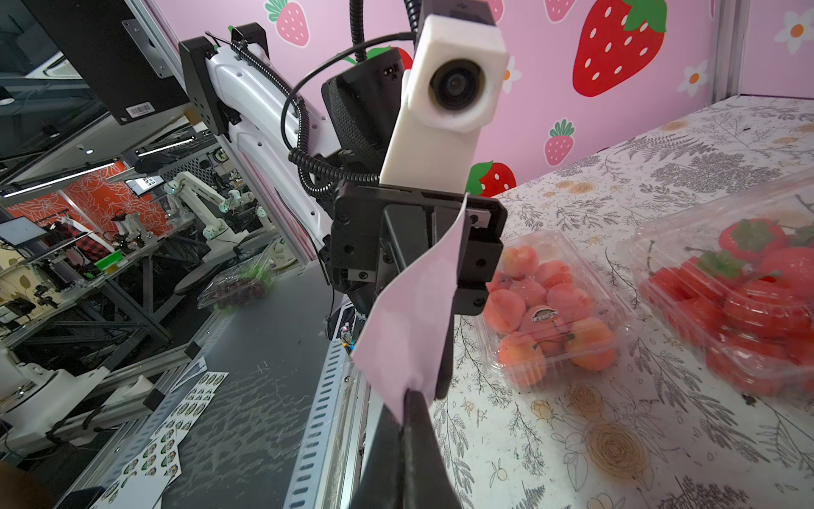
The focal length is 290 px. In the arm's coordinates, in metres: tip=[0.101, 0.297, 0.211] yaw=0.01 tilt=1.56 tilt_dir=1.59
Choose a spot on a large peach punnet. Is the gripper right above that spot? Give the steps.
Large peach punnet: at (550, 308)
Going straight down, the gripper lands at: (403, 412)
Gap right in the image ~ 0.105 m
Gap up in the image ~ 0.177 m
Image right, in the arm's axes = (cos(yaw), sin(yaw)) = (cos(0.01), sin(0.01)) = (1.000, 0.010)
Image up, in the arm's axes = (-sin(yaw), cos(yaw)) = (-0.010, 1.000)
Move = gap right * image right + gap up * image up = 0.105 * (1.000, 0.010) + 0.177 * (-0.010, 1.000) = (0.103, 0.178) m
Target = tip + move = (0.101, 0.297) + (0.103, 0.178) = (0.204, 0.475) m
Distance to move = sqrt(0.103**2 + 0.178**2) = 0.206 m
Lined up (within 0.02 m)? 0.206 >= 0.02, so no
